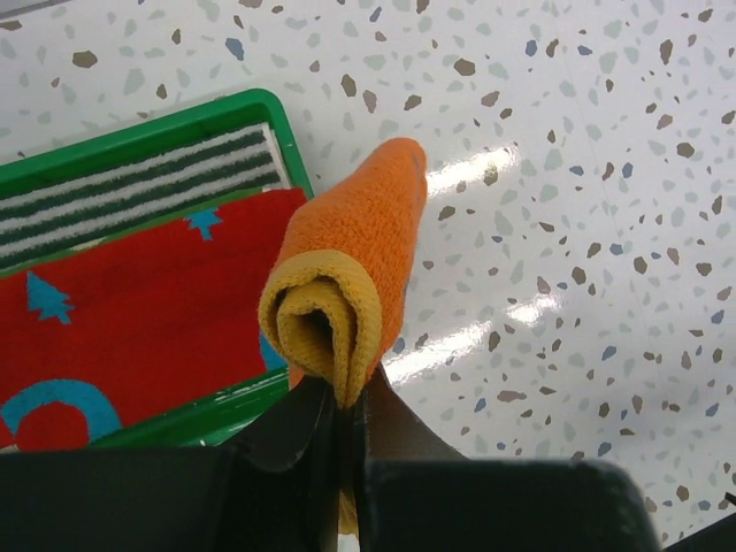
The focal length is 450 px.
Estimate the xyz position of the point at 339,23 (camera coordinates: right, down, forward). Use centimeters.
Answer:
(-3.2, -23.2, 40.2)

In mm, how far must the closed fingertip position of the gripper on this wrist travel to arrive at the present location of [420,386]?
301

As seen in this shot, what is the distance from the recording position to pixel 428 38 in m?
0.416

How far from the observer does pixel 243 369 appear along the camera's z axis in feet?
1.096

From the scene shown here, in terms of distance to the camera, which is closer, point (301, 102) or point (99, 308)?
point (99, 308)

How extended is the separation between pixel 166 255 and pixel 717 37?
1.884 feet

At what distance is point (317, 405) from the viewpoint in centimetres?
9.3

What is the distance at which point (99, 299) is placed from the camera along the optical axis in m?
0.308

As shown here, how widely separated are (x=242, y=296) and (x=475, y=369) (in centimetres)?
24.0

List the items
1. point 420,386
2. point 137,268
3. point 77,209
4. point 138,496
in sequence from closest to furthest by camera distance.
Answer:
1. point 138,496
2. point 137,268
3. point 77,209
4. point 420,386

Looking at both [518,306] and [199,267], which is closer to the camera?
[199,267]

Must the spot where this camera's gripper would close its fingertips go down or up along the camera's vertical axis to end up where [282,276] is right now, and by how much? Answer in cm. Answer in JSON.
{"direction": "up", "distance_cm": 2.5}

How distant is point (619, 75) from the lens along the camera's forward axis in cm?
44.8

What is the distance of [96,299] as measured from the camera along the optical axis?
307 millimetres

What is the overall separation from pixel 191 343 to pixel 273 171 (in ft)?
0.468

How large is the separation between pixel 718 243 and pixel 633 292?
0.374ft

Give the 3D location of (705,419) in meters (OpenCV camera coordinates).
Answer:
(0.364, 0.154, 0.488)

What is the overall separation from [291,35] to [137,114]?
15.1cm

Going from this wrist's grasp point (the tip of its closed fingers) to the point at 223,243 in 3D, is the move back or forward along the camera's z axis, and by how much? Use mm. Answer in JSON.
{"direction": "forward", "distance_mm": 166}

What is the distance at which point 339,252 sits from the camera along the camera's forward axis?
0.375ft

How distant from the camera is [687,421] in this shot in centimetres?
48.4

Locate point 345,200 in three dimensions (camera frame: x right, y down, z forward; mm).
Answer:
(-9, -24, 136)

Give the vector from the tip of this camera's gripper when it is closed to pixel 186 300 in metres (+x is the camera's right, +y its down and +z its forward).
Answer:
(-0.127, -0.009, 0.171)

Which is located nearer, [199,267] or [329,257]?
[329,257]

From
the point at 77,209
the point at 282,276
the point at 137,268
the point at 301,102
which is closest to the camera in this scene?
the point at 282,276

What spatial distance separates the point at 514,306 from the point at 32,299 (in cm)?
39.6

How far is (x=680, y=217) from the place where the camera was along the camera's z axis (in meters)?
0.469
